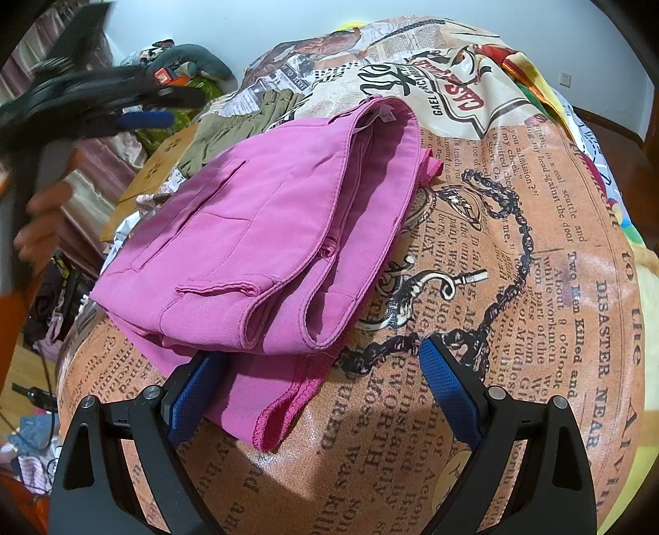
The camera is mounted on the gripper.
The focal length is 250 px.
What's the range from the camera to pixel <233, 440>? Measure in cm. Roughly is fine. roughly 8 cm
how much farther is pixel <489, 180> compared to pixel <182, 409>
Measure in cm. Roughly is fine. roughly 14 cm
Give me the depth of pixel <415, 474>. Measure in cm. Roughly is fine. roughly 8 cm
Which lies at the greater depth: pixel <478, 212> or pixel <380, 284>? pixel <478, 212>
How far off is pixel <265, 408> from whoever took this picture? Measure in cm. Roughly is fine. roughly 8 cm
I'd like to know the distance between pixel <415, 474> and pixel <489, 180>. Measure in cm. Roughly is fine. roughly 25 cm
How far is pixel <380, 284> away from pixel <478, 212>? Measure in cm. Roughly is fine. roughly 12 cm
